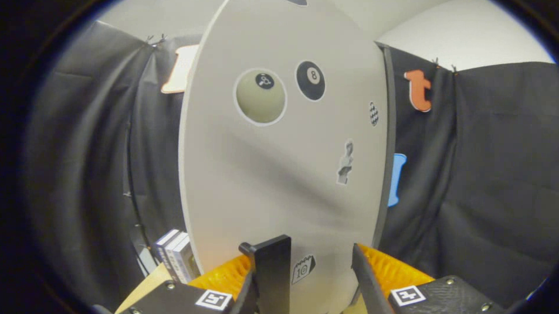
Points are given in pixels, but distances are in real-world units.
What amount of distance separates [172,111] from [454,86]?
4.458 feet

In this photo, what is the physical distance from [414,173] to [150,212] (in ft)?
3.79

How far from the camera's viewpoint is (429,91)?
71.0 centimetres

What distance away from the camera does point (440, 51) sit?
2.246 ft

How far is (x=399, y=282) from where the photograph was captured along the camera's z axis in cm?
6.5

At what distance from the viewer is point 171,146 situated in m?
0.57

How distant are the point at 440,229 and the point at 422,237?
12.2 cm

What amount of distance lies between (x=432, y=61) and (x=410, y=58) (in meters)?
0.17

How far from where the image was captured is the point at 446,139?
0.70 m

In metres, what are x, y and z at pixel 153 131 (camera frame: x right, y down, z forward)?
(-0.445, -0.112, 0.567)

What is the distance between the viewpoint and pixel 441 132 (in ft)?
2.32

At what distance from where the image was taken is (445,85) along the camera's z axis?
0.69 m

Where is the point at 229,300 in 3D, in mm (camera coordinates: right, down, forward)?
(-27, 71, 60)

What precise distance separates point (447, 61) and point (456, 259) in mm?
1327

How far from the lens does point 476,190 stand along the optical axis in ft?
1.78

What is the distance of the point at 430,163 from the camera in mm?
722

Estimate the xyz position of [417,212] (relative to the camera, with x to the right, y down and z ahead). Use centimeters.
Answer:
(69.9, 32.0, 75.6)

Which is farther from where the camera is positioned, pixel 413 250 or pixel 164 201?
pixel 413 250

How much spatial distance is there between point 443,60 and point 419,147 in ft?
2.31
